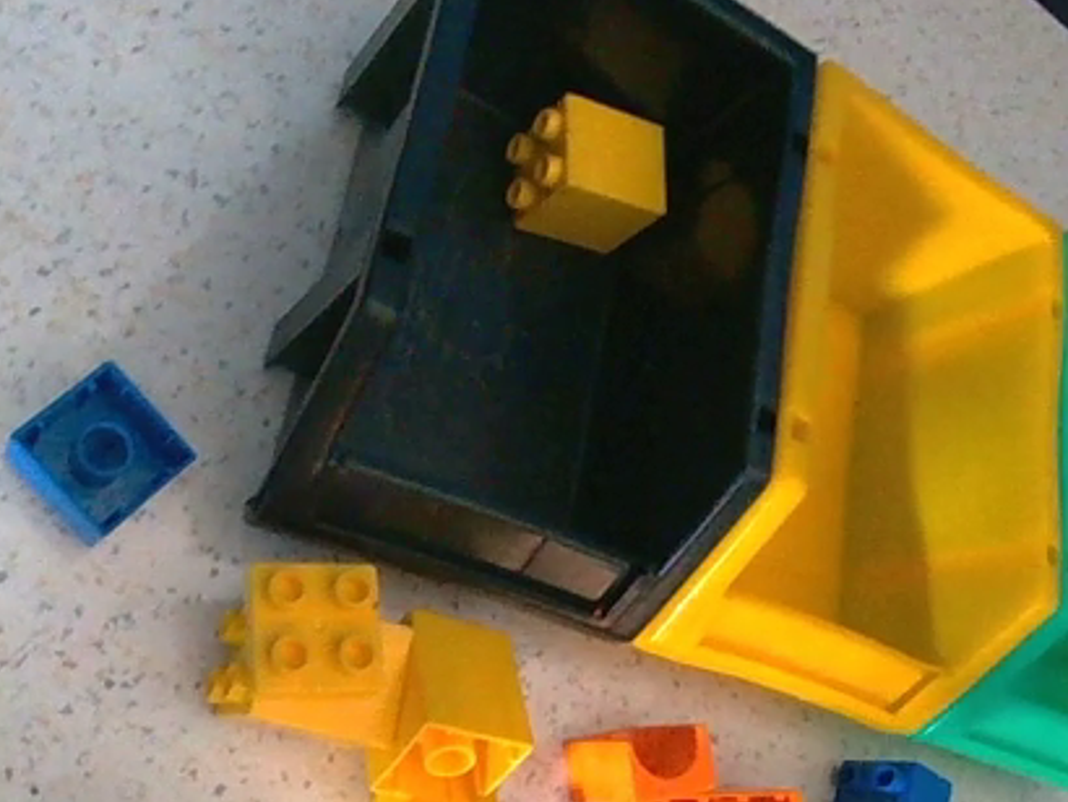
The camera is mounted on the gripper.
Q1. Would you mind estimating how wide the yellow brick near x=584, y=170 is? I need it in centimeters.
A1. Roughly 5.2 cm.

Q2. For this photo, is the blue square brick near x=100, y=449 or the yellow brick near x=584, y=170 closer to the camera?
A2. The blue square brick.

